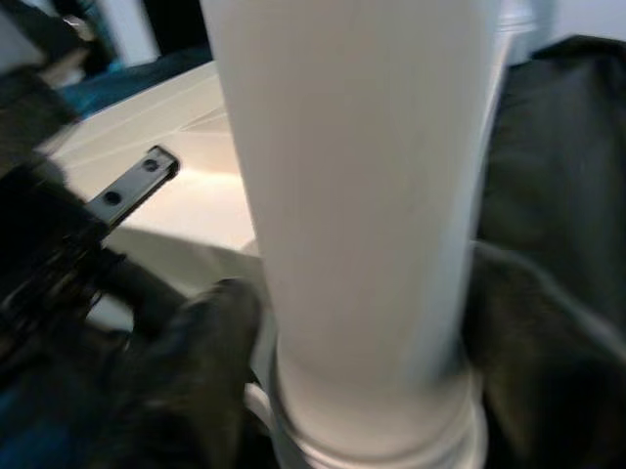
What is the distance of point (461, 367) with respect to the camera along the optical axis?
7.4 centimetres

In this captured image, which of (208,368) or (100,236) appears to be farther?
(100,236)

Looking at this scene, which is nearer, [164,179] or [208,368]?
[208,368]

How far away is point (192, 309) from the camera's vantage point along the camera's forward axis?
0.244ft

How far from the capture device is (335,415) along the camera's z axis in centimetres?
7.4

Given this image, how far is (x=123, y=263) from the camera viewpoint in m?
0.119

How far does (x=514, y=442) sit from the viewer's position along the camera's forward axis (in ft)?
0.214

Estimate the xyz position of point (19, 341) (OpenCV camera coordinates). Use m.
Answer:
(-0.074, 0.028, 0.098)

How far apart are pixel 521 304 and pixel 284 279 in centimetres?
3.9

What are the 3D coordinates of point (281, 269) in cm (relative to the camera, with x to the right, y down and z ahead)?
(-0.5, 0.7, 6.4)

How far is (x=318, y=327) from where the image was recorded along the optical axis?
6.6 centimetres

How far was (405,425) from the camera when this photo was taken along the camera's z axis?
2.91 inches

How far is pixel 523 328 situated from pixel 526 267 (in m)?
0.014

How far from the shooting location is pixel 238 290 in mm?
79

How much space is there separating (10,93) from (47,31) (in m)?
0.016

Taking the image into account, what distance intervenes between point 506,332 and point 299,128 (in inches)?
1.83

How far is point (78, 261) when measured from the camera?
0.356 ft

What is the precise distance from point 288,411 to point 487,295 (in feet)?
0.145

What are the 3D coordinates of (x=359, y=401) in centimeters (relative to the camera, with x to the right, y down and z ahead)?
(0.8, 3.2, 7.2)

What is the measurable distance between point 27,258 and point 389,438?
9.4cm

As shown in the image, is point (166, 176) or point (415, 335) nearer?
point (415, 335)
